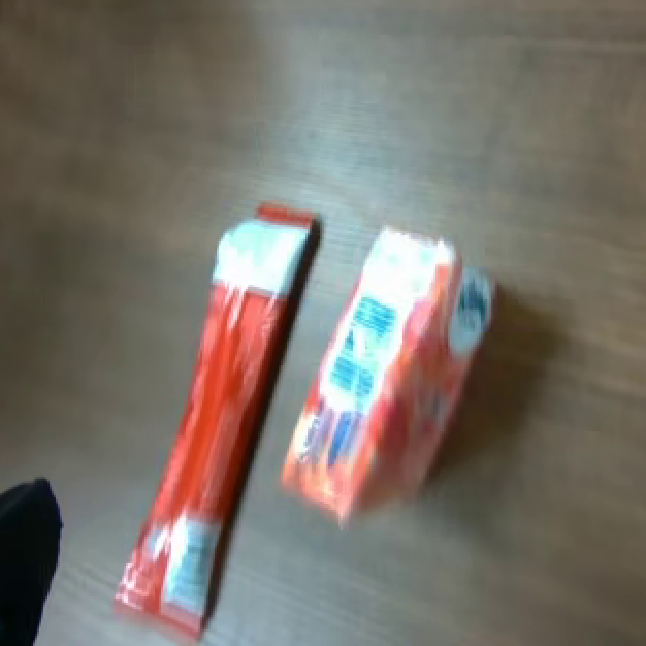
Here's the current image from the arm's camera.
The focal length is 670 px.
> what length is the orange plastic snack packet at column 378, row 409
Along its longest axis, the orange plastic snack packet at column 378, row 409 measures 0.072 m.
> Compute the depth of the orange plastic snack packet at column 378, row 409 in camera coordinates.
Along the camera's viewing axis, the orange plastic snack packet at column 378, row 409 is 0.164 m out.
